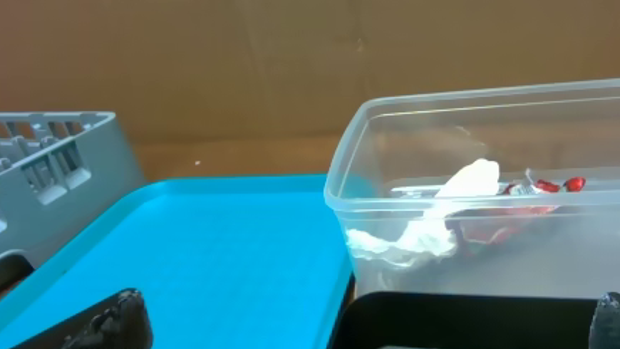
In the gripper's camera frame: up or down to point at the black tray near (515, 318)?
down
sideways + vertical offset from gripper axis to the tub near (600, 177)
22.2 cm to the right, 14.0 cm down
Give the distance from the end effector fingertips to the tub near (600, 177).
41.5 cm
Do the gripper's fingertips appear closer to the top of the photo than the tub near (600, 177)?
no
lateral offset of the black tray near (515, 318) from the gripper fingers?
8.9 cm to the right
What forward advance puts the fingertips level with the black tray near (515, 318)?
14.2 cm
